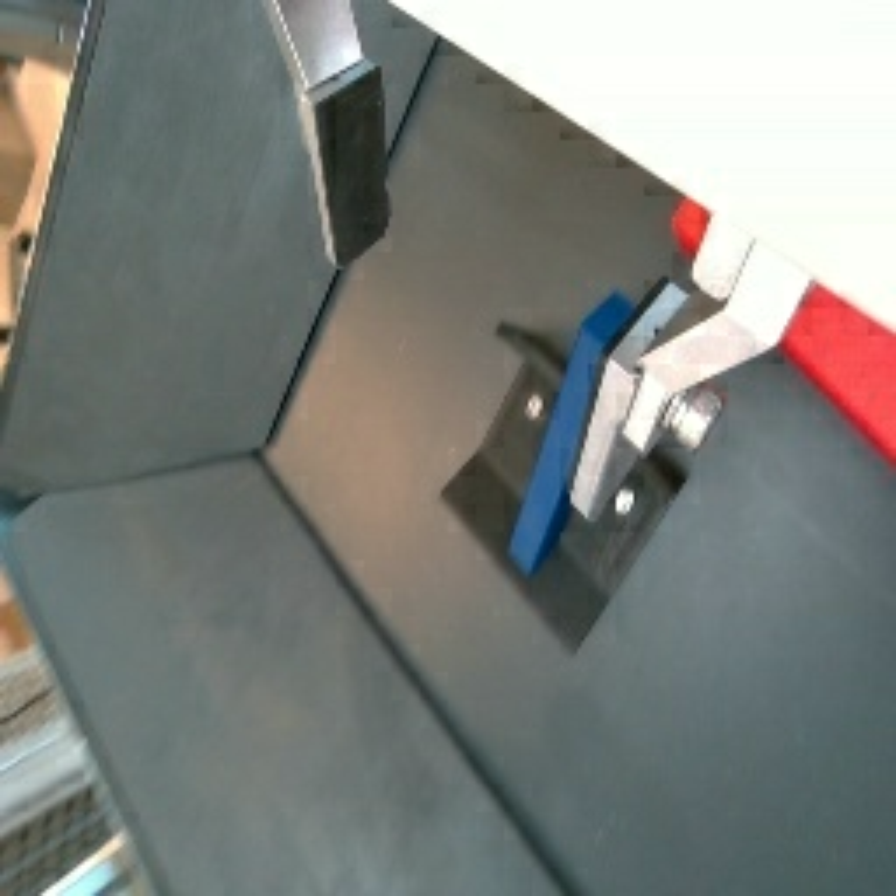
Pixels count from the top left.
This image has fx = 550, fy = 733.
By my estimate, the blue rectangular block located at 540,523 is 328 mm from the camera.
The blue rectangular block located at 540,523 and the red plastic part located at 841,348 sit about 164 mm from each other.
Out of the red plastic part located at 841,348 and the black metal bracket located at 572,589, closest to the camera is the red plastic part.
